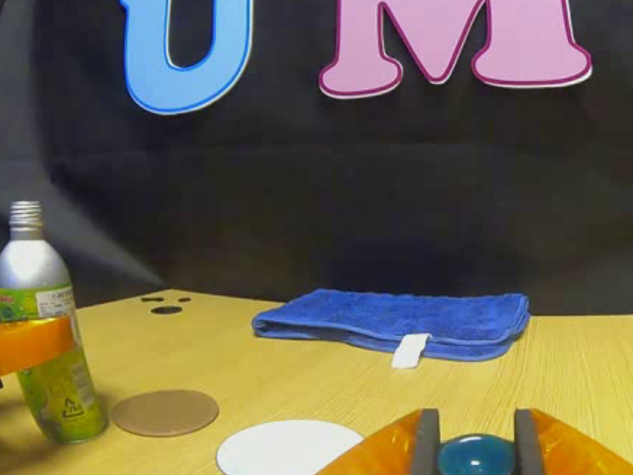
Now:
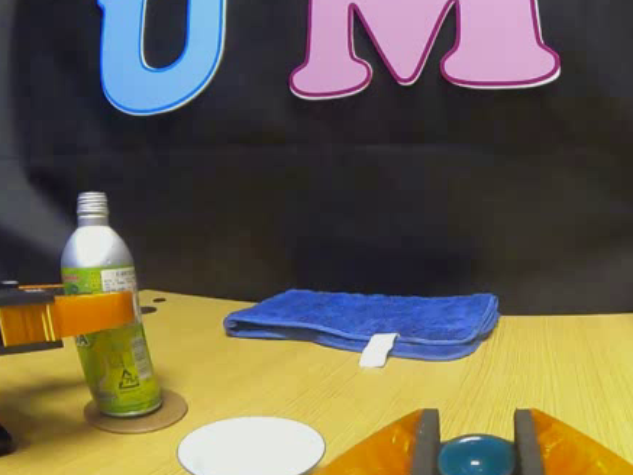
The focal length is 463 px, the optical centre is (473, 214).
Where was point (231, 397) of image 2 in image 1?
[263, 398]
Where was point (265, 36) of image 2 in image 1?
[294, 35]
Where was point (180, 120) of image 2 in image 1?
[205, 120]
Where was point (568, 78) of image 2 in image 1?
[600, 78]
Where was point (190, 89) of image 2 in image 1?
[217, 88]
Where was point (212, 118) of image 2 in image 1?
[238, 117]
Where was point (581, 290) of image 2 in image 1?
[612, 290]
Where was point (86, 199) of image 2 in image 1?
moved
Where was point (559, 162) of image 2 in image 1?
[591, 162]
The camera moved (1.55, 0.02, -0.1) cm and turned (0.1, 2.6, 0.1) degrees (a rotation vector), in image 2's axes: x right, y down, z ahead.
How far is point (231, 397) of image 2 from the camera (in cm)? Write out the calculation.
In image 1: (263, 398)
Lens distortion: too large to triangulate
Depth by eye: about 36.2 cm
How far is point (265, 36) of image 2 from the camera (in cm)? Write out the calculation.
In image 1: (294, 35)
Lens distortion: too large to triangulate
Depth by eye: about 61.8 cm
